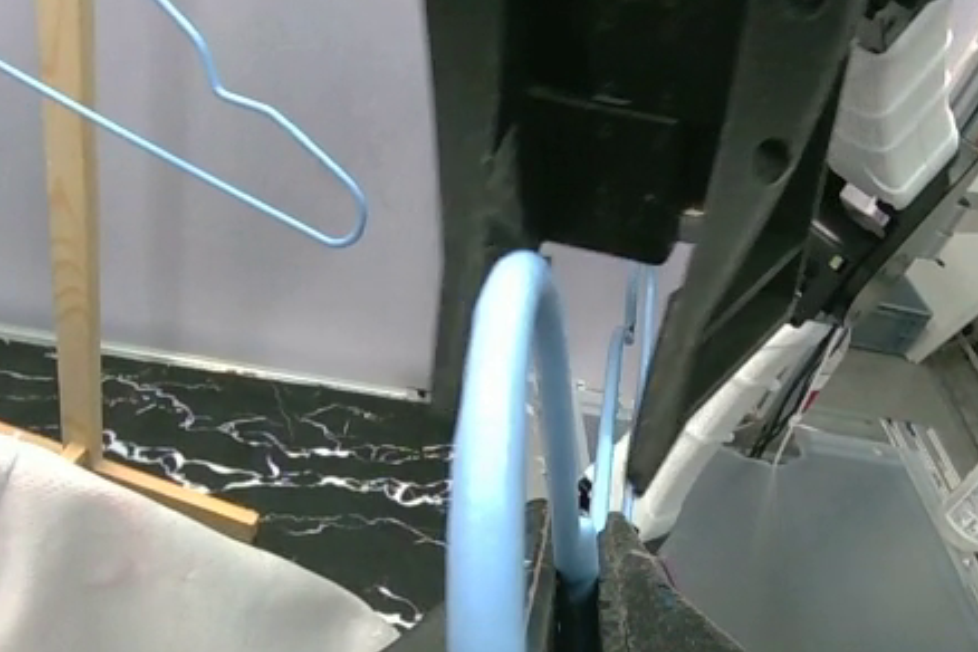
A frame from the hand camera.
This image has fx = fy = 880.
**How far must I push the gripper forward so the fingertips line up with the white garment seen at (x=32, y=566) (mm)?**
22 millimeters

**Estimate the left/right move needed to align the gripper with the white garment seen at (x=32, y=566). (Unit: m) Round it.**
left 0.13 meters

